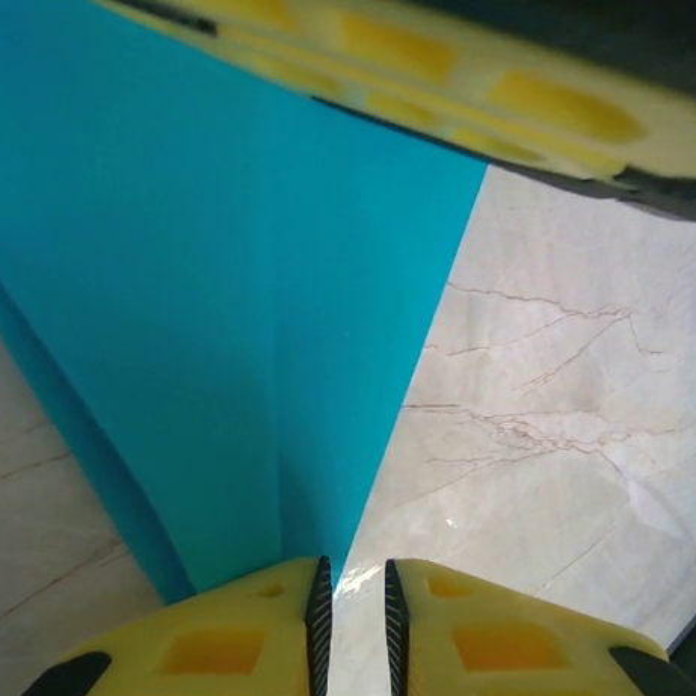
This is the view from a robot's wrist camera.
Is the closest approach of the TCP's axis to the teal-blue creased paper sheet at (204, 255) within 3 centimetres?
No.
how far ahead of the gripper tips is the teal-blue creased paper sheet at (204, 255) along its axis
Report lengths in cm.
Approximately 0.5 centimetres.
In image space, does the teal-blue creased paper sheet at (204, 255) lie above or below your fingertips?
Above.
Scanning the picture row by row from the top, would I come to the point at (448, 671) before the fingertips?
No.
